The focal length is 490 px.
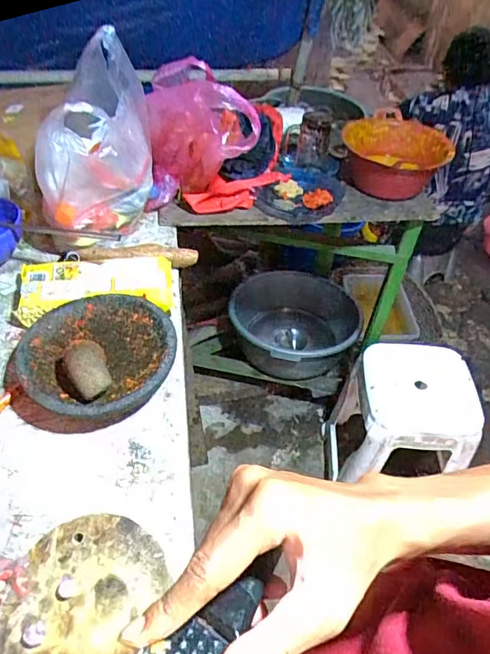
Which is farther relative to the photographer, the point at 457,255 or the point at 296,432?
the point at 457,255

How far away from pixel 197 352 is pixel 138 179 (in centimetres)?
86.4

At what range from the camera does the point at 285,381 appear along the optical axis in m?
1.615

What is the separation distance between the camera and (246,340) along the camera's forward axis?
151.9 centimetres

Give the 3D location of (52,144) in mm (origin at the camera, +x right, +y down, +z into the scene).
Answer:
(-275, -260, 694)

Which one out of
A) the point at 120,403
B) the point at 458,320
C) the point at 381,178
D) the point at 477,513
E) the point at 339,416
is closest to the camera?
the point at 477,513

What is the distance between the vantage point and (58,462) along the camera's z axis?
605 millimetres

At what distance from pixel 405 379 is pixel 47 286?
2.909 ft

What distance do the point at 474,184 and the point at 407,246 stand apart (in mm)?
1106

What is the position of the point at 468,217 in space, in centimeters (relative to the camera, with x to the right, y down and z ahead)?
(98.9, -48.5, 215.3)

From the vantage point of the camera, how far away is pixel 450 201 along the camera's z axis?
6.581 feet

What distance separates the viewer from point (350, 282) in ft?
6.948

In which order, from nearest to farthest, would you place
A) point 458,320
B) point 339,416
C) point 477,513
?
point 477,513
point 339,416
point 458,320

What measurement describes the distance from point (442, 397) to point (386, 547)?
1.046 metres

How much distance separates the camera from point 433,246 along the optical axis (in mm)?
2140

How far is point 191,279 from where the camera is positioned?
2067mm

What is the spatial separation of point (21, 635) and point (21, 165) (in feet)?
2.285

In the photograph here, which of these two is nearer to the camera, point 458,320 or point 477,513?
point 477,513

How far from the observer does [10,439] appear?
2.028 feet

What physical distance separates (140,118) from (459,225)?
168.2cm

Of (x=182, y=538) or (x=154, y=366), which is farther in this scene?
(x=154, y=366)

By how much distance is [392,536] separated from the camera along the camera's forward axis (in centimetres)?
26.3

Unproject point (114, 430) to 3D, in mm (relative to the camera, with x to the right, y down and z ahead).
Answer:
(-171, 135, 638)
